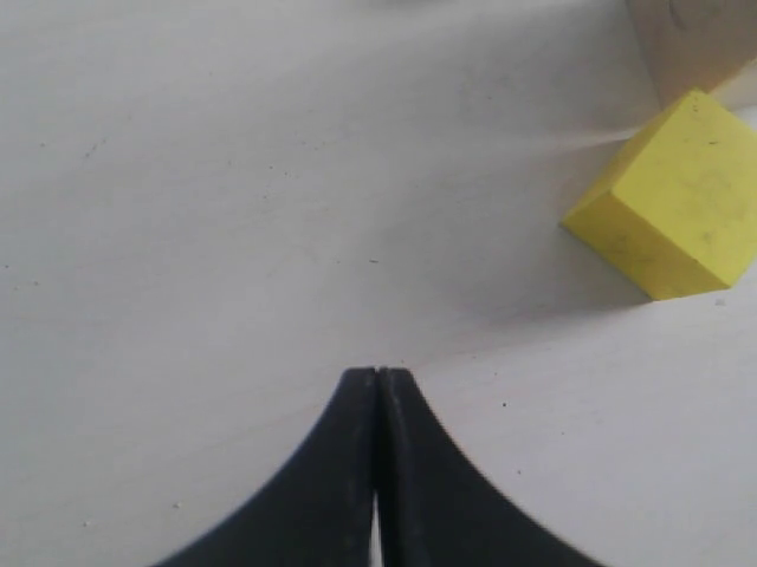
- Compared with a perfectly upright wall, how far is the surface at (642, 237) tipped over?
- 2 deg
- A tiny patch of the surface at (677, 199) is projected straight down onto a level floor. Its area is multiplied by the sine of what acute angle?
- 89 deg
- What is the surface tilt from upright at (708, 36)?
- 5 deg
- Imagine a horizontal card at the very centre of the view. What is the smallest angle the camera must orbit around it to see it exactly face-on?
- 8 deg
